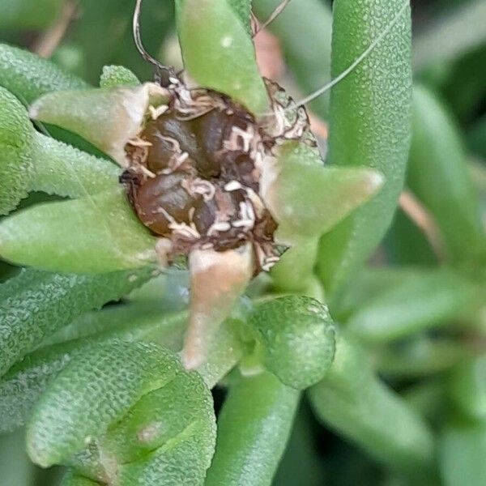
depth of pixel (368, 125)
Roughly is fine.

0.09 m

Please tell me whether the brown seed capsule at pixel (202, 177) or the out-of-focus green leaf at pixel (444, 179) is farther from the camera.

the out-of-focus green leaf

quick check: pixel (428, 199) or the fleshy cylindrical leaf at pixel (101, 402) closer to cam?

the fleshy cylindrical leaf at pixel (101, 402)

